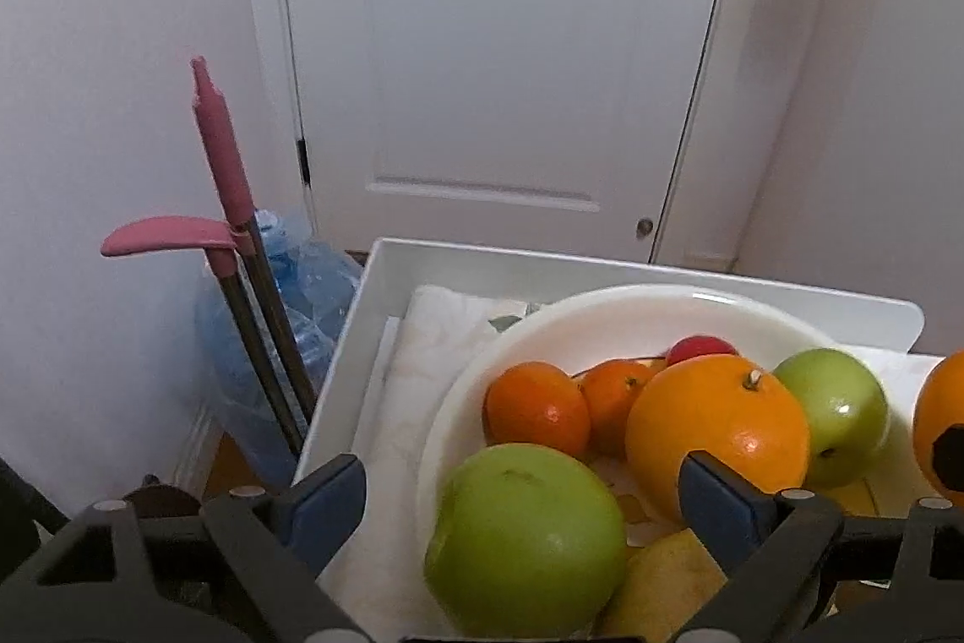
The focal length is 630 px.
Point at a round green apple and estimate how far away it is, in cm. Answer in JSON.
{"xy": [524, 557], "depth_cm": 13.5}
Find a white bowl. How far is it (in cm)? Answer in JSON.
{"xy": [632, 320], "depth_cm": 25.9}
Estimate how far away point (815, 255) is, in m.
0.97
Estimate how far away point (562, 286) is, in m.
0.27
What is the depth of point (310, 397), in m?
0.54
